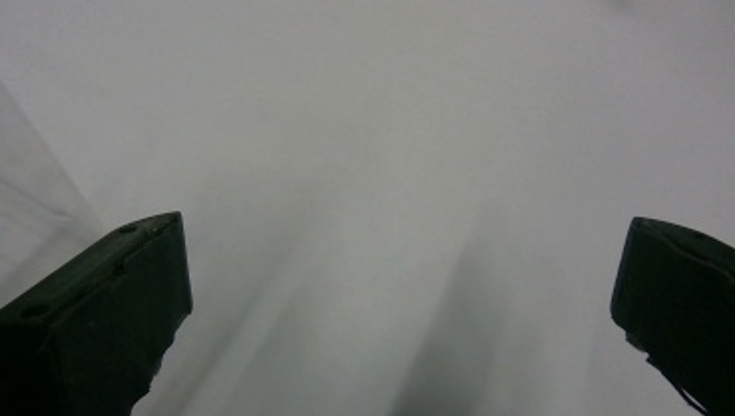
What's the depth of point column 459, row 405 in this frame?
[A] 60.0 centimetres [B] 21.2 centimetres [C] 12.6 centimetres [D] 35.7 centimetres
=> C
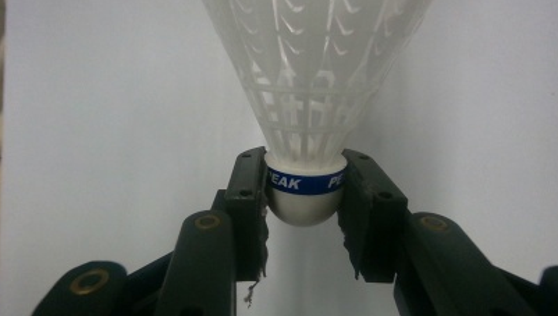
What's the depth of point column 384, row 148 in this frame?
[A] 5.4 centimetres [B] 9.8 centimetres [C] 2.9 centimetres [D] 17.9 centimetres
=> D
